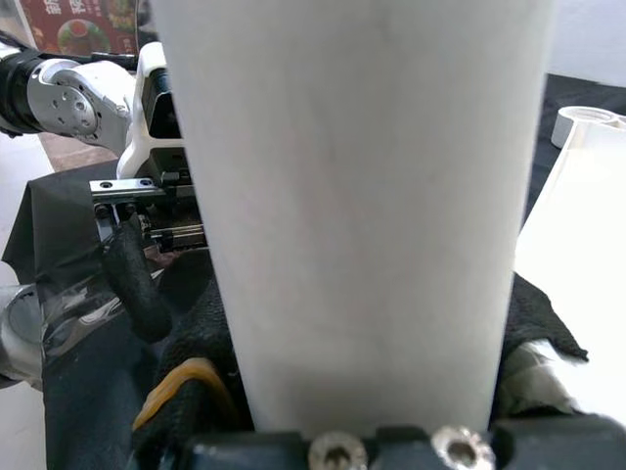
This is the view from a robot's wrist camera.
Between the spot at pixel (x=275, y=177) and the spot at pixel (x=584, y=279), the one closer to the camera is the spot at pixel (x=275, y=177).
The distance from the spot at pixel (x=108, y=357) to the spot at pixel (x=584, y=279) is 303 mm.
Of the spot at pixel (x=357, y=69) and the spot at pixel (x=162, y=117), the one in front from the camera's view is the spot at pixel (x=357, y=69).
